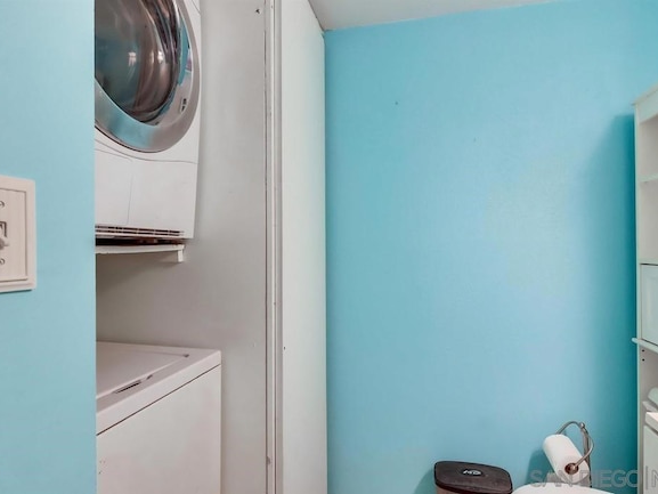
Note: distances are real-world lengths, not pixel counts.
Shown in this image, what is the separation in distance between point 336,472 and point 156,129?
154cm

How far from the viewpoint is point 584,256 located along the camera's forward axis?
1449 mm

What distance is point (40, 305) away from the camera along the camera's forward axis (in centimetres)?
48

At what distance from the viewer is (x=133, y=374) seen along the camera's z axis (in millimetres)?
906

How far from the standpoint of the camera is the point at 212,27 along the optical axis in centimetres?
114

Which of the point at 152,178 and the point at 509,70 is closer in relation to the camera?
the point at 152,178

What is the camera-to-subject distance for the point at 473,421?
153cm

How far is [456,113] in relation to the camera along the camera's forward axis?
5.10 feet

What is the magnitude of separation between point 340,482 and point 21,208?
1.66 meters

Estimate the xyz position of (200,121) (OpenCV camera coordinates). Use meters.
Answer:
(-0.39, -0.38, 1.14)

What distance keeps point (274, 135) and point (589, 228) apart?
125 centimetres

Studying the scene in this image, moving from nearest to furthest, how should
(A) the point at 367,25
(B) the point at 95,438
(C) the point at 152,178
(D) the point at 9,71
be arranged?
(D) the point at 9,71, (B) the point at 95,438, (C) the point at 152,178, (A) the point at 367,25

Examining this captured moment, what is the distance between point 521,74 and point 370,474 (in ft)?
5.84

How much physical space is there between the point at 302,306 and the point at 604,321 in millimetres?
1168

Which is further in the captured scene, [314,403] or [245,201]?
[314,403]

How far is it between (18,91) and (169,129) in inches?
21.2

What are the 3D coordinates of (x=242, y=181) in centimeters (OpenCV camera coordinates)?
(-26, -19, 112)

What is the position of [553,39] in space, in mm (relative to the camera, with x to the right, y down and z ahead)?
(889, -820, 1468)

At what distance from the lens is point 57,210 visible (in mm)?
509

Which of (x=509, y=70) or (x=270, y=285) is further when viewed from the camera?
(x=509, y=70)

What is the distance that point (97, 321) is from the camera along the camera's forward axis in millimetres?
1227

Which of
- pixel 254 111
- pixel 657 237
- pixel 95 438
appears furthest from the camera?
pixel 657 237

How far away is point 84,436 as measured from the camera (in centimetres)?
55
